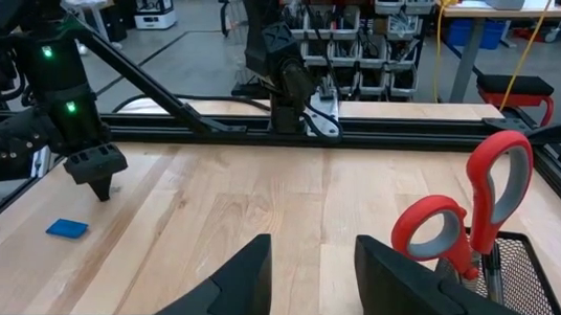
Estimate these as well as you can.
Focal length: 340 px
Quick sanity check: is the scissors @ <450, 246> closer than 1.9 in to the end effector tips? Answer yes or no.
No.
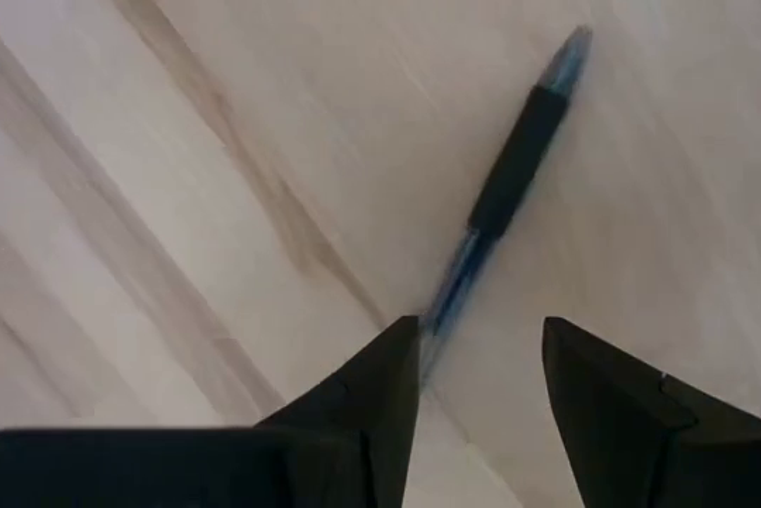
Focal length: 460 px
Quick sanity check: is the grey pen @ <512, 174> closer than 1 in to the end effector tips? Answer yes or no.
No.
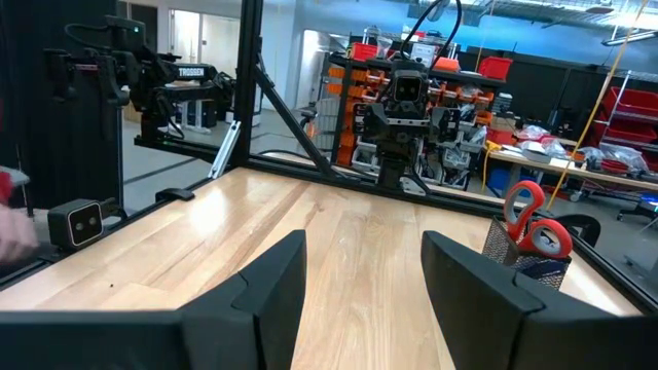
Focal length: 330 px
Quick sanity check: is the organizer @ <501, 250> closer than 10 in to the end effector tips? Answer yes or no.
No.
